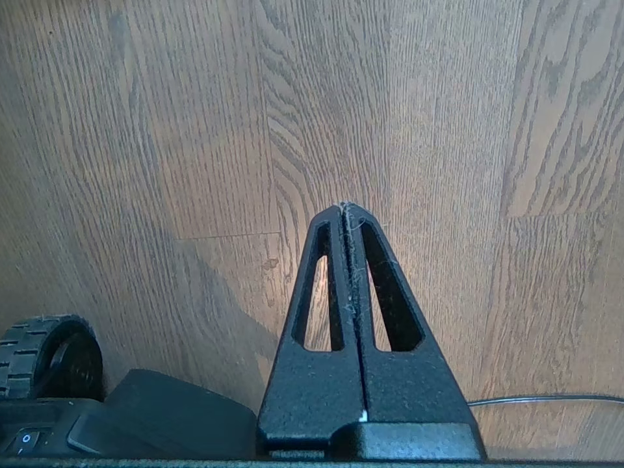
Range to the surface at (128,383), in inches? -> 19.4 inches
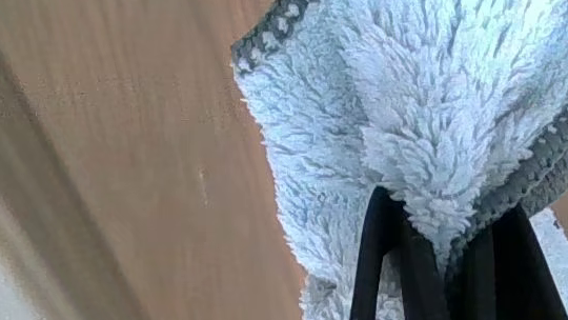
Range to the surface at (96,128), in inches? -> 17.5 inches
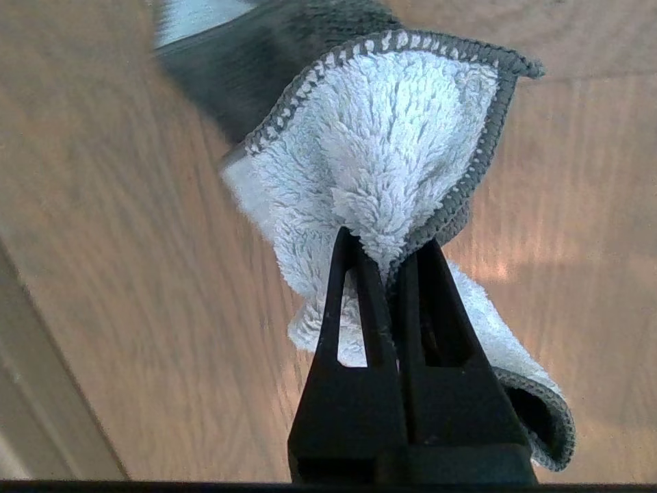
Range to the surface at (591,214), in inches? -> 8.6 inches
